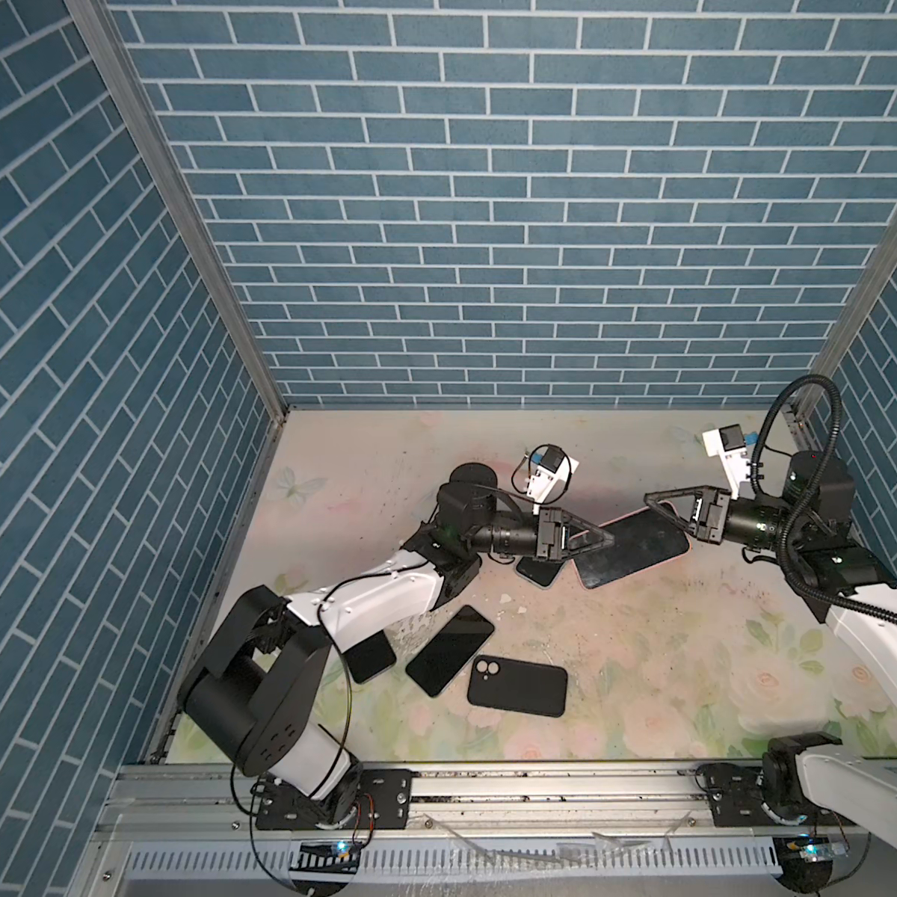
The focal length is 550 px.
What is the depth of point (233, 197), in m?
0.91
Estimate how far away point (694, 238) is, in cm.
96.4
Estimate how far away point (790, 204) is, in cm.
92.1
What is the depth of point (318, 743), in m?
0.57
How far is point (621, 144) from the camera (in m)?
0.84
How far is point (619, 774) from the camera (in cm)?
78.9
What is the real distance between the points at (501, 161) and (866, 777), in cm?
92.7
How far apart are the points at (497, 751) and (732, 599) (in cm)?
46.4
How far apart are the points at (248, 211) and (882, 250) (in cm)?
109.7
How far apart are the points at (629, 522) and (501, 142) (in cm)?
60.1
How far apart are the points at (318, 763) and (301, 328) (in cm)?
81.9
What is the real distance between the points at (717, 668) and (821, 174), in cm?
81.1
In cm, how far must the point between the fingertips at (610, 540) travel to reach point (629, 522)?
3.5
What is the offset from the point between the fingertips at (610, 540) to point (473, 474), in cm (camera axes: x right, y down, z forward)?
-17.2, -8.8, -6.4
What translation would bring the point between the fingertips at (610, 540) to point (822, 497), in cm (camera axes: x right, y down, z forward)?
19.9, -6.7, -14.0
